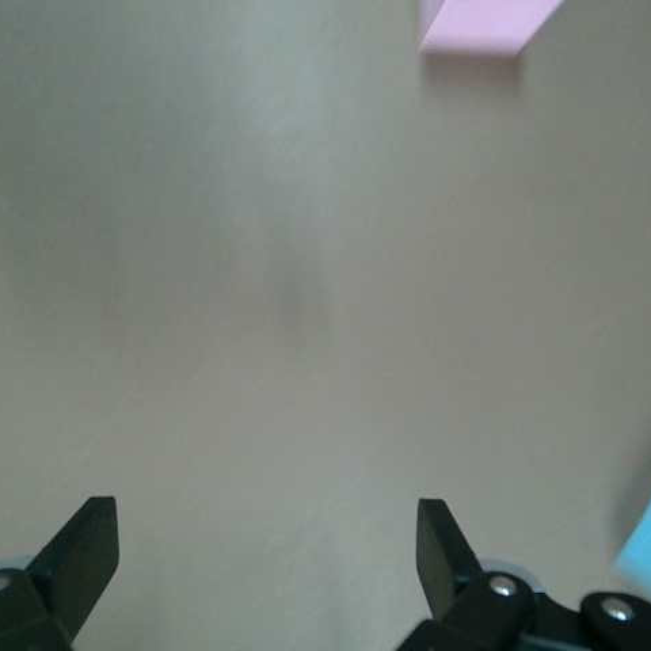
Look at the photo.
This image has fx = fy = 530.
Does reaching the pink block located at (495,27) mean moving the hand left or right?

right

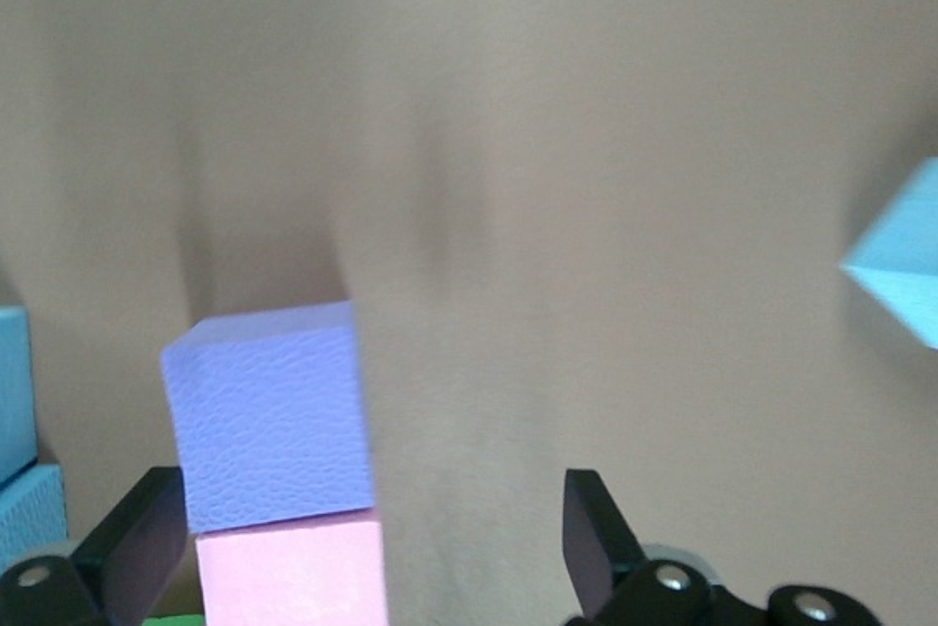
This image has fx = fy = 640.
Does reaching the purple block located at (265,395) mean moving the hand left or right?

left

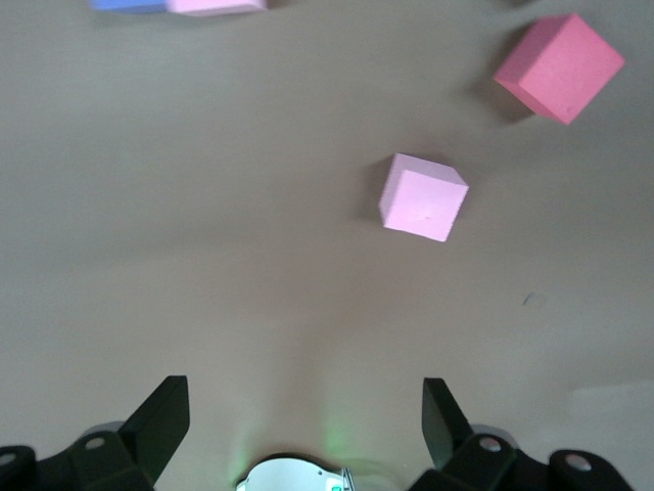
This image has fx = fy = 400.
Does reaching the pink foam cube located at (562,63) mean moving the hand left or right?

right

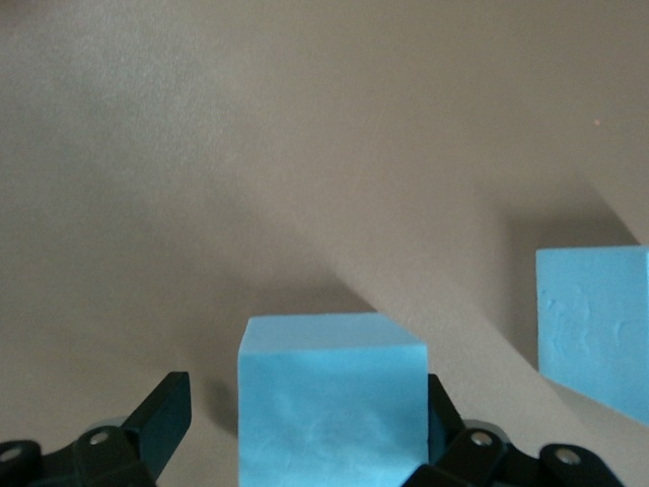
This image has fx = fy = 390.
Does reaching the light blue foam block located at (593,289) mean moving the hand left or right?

right

